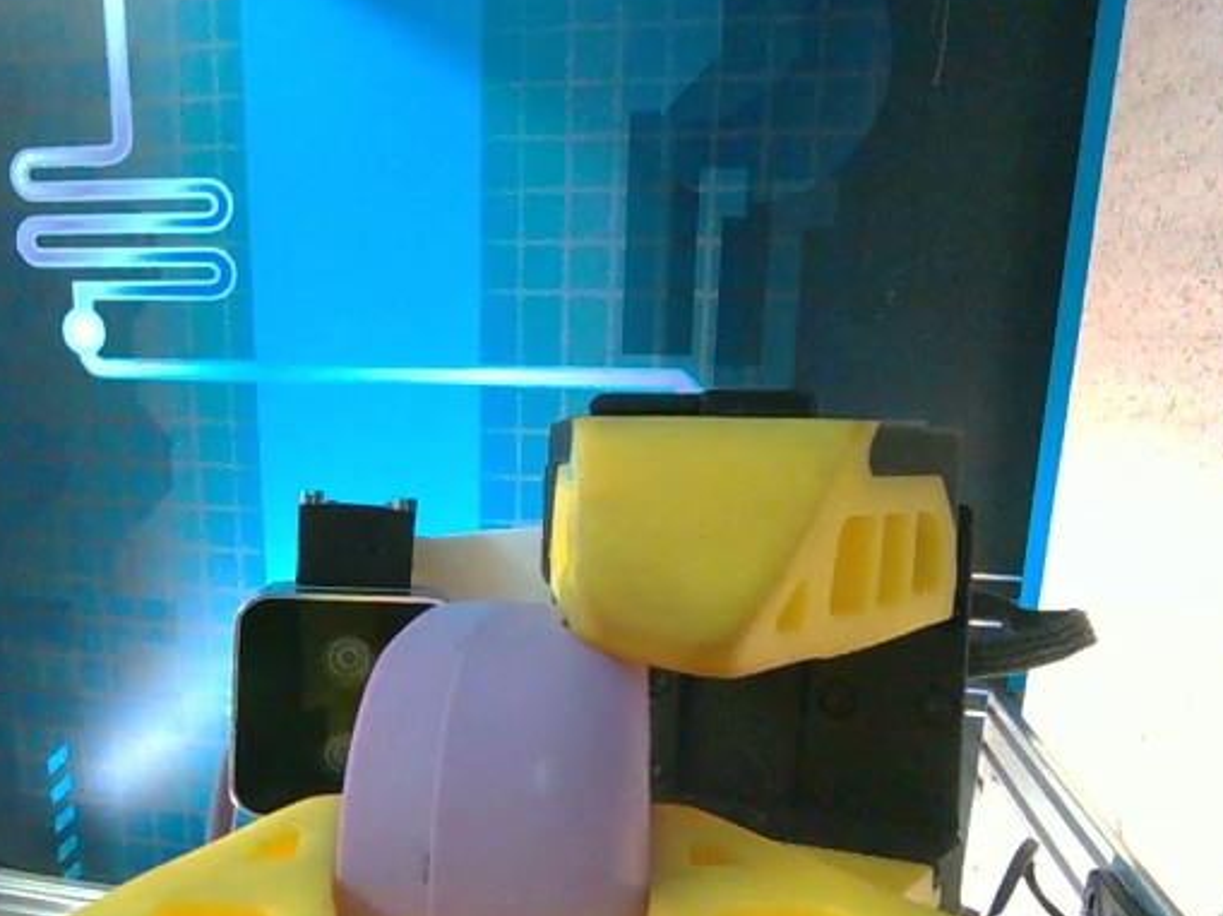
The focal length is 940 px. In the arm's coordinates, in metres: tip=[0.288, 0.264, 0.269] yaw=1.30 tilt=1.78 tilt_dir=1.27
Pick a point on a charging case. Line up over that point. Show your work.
Charging case: pixel (488, 837)
Where the gripper would land: right of the picture
Offset right in the picture: about -0.012 m
Offset up in the picture: about -0.015 m
Picture right, in the arm's axes = (cos(yaw), sin(yaw)) = (cos(1.30), sin(1.30)) = (0.267, 0.964)
Picture up, in the arm's axes = (-sin(yaw), cos(yaw)) = (-0.964, 0.267)
Move = offset right * picture right + offset up * picture up = -0.012 * (0.267, 0.964) + (-0.015) * (-0.964, 0.267) = (0.011, -0.016) m
New position = tip + move = (0.288, 0.264) + (0.011, -0.016) = (0.299, 0.248) m
Distance to move = sqrt(0.011^2 + (-0.016)^2) = 0.019 m
Lined up already (within 0.02 m)? 0.019 < 0.02, so yes
